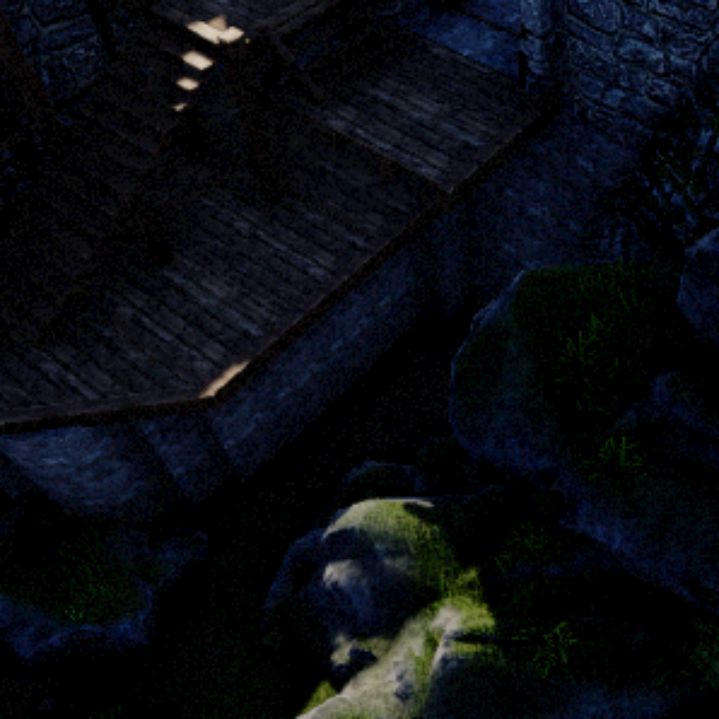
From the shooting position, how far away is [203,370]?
13161mm

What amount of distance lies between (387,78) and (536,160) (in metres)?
3.02

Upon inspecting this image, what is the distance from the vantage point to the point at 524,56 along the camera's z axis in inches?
496

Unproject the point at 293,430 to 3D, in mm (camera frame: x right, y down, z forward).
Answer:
(-1205, 1523, 16704)

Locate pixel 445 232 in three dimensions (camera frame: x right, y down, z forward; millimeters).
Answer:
(1942, -2639, 16269)

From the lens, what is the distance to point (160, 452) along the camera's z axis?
1430 centimetres

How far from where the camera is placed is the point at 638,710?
9.74 meters

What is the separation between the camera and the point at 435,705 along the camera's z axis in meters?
10.9

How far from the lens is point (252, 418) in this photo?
50.3ft

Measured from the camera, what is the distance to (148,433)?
1381 cm

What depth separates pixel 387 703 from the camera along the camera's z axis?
1150 cm

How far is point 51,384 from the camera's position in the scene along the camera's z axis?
13.4 m

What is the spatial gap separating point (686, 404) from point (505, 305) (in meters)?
3.42

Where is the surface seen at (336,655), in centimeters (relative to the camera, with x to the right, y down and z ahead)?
(-26, 496, 1301)
